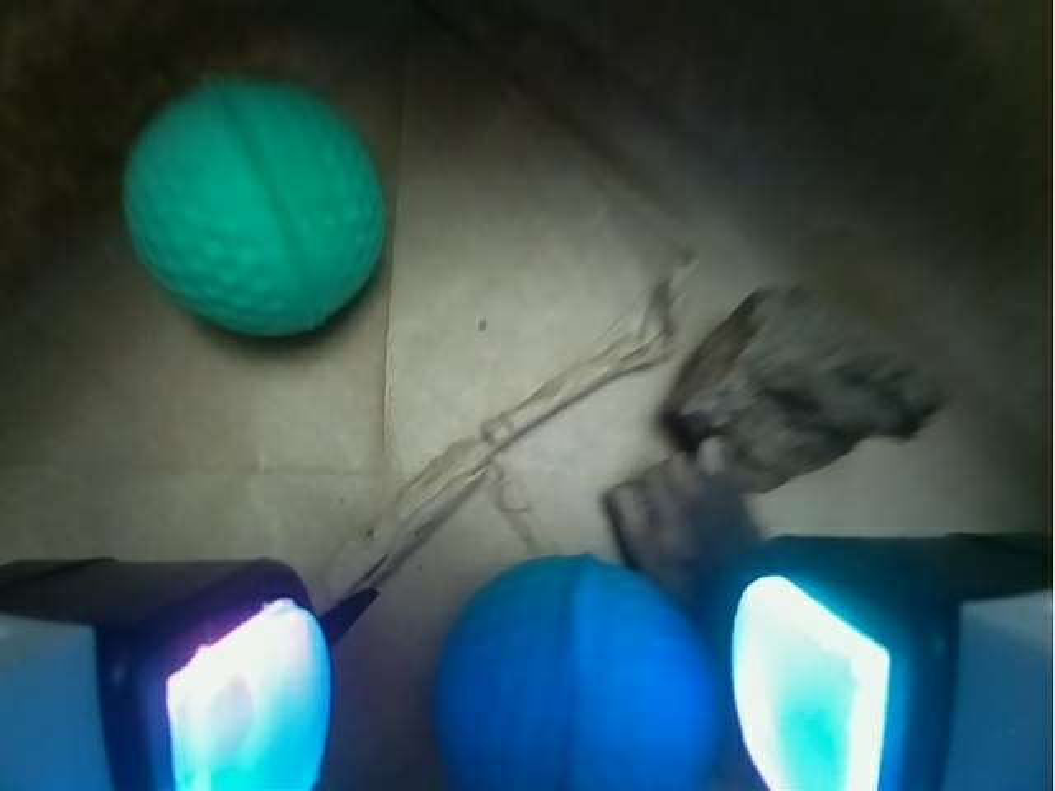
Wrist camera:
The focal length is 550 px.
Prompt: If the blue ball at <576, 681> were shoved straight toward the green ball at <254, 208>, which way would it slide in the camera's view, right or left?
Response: left

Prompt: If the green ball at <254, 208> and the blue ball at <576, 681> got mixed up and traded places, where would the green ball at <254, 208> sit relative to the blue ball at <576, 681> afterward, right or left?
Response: right

